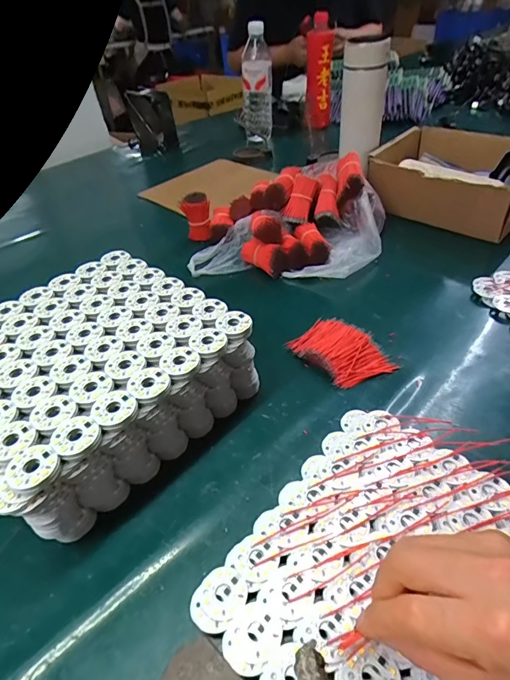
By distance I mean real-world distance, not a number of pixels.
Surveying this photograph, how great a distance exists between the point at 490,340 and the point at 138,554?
1.299ft

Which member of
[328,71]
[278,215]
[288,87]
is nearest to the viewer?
[278,215]

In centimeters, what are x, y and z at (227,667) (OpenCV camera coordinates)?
(-1.6, 19.0, 24.0)

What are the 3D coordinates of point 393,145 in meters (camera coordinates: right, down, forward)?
(0.218, -0.308, 0.654)

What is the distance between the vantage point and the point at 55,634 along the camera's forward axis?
10.60 inches

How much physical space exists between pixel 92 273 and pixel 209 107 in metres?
1.965

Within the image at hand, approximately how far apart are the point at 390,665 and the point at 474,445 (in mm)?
174

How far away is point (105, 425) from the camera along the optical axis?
287mm

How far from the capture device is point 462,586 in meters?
0.199

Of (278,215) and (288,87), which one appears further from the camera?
(288,87)

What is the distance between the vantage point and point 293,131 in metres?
0.982

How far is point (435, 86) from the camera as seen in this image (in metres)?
1.094

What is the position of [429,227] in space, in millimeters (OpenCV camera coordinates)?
(267, -171, 631)

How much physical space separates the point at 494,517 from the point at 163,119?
0.956 m

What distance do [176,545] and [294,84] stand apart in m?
1.264

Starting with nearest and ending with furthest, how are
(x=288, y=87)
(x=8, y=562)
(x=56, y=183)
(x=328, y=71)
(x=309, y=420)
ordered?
(x=8, y=562)
(x=309, y=420)
(x=328, y=71)
(x=288, y=87)
(x=56, y=183)

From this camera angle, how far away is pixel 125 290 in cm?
41.0

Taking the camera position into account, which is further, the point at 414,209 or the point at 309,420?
the point at 414,209

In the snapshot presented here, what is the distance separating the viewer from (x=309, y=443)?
36.7 cm

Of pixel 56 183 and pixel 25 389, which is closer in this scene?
pixel 25 389

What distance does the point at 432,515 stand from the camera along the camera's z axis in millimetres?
300

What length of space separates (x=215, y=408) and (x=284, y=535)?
0.124 metres

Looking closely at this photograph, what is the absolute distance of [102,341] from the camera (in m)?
0.353
